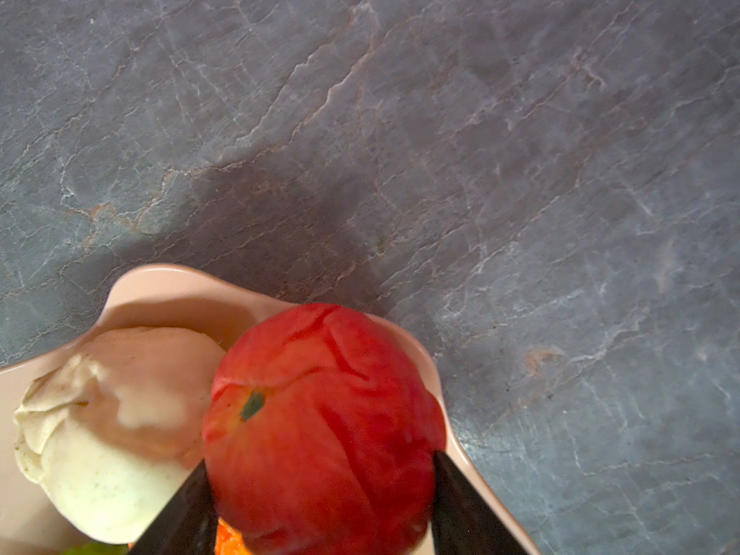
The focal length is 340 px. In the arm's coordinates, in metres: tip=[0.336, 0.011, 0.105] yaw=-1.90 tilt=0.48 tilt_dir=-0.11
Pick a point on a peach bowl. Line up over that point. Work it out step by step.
Peach bowl: pixel (15, 533)
Going straight down, the gripper lands at: (316, 475)
Error right in the image ≈ -0.149 m
Error up in the image ≈ -0.059 m
Image right, in the arm's axes = (cos(yaw), sin(yaw)) = (cos(-1.90), sin(-1.90)) = (-0.323, -0.946)
Image up, in the arm's axes = (-sin(yaw), cos(yaw)) = (0.946, -0.323)
Move = error right · image right + error up · image up = -0.149 · (-0.323, -0.946) + (-0.059) · (0.946, -0.323) = (-0.008, 0.160) m
Target = tip + move = (0.336, 0.011) + (-0.008, 0.160) = (0.328, 0.171) m
Distance to move = √((-0.008)² + 0.160²) = 0.160 m
Lined up already (within 0.02 m)? 0.160 ≥ 0.02, so no
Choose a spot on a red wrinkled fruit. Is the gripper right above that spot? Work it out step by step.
Red wrinkled fruit: pixel (317, 417)
Going straight down, the gripper lands at: (316, 475)
Error right in the image ≈ 0.002 m
Error up in the image ≈ 0.021 m
Image right, in the arm's axes = (cos(yaw), sin(yaw)) = (cos(-1.90), sin(-1.90)) = (-0.323, -0.946)
Image up, in the arm's axes = (-sin(yaw), cos(yaw)) = (0.946, -0.323)
Move = error right · image right + error up · image up = 0.002 · (-0.323, -0.946) + 0.021 · (0.946, -0.323) = (0.019, -0.009) m
Target = tip + move = (0.336, 0.011) + (0.019, -0.009) = (0.355, 0.002) m
Distance to move = √(0.019² + (-0.009)²) = 0.021 m
Lined up (within 0.02 m)? 0.021 ≥ 0.02, so no
